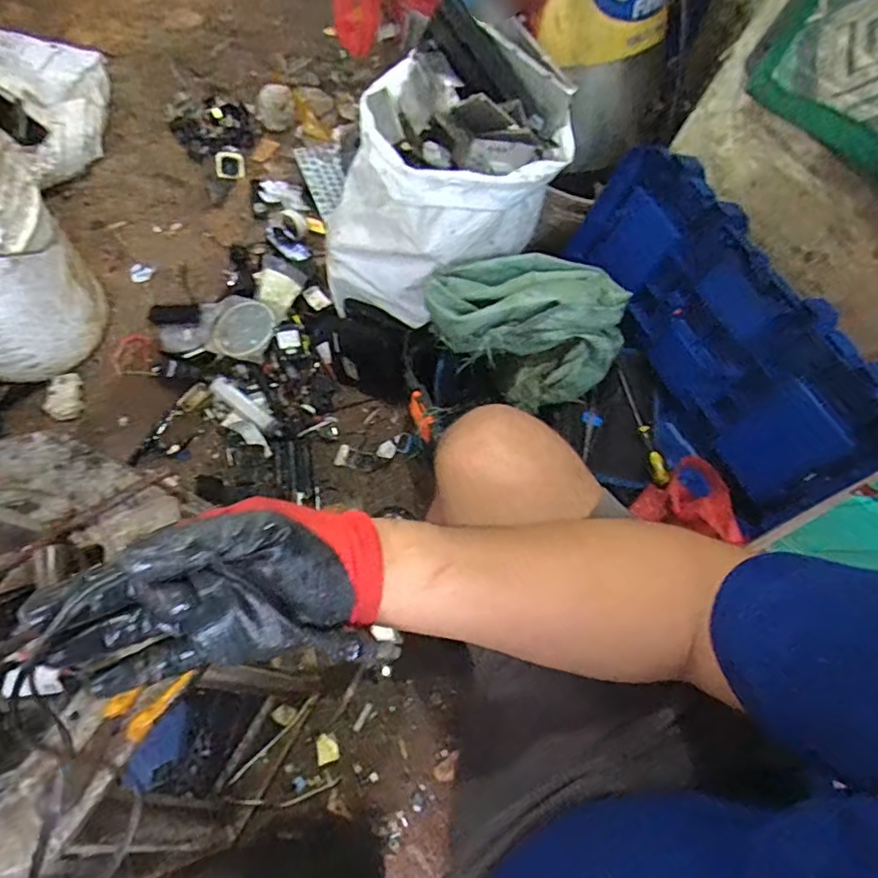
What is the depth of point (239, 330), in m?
1.039
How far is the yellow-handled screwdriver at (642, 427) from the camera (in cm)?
77.6
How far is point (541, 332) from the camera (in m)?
0.686
